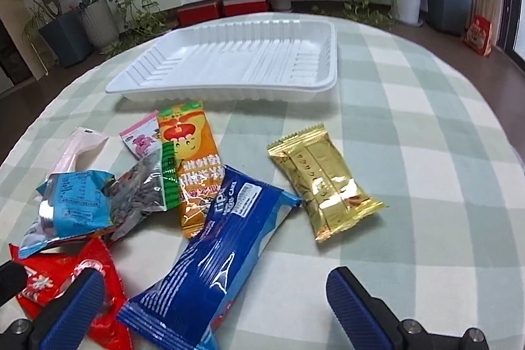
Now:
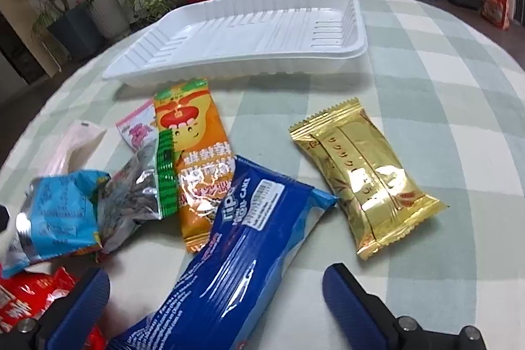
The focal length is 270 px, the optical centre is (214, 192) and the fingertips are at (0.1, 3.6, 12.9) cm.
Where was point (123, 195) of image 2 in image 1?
[132, 192]
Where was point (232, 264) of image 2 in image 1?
[221, 245]
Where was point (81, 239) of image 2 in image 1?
[98, 223]
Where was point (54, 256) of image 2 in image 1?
[72, 237]
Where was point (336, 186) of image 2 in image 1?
[301, 190]
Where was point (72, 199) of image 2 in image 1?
[89, 191]
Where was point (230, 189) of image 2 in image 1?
[220, 190]
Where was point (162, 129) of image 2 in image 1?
[165, 141]
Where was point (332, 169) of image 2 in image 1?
[298, 178]
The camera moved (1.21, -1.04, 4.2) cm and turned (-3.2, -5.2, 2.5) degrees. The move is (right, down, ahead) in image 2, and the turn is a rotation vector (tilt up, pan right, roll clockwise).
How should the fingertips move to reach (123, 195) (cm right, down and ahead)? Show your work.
In image 1: (132, 192)
Lens distortion: small
With the camera's turn undone = (132, 192) rotated by (3.2, 5.2, -2.5) degrees = (158, 180)
Shift in x = 158 − 123 = 35 px
Pixels from centre = 158 − 214 = -56 px
Depth = (focal length × move right − pixels from centre × move ahead) / shift = (270 × 1.21 − (-56) × 4.2) / 35 = (326.7 − (-235.2)) / 35 = 561.9 / 35 = 16.1 cm
Right of the camera ≈ -5.7 cm
Down from the camera ≈ 0.1 cm
From the fingertips = (right, down, depth) − fingertips = (-5.7, 0.1, 16.1) − (0.1, 3.6, 12.9) = (-5.8, -3.5, 3.2) cm
Between the fingers? no
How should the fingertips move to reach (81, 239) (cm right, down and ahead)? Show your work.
In image 1: (98, 223)
Lens distortion: too large to triangulate
Estimated depth ≈ 13.8 cm
Right of the camera ≈ -7.6 cm
Down from the camera ≈ 2.7 cm
From the fingertips = (right, down, depth) − fingertips = (-7.6, 2.7, 13.8) − (0.1, 3.6, 12.9) = (-7.7, -0.9, 0.9) cm
Between the fingers? no
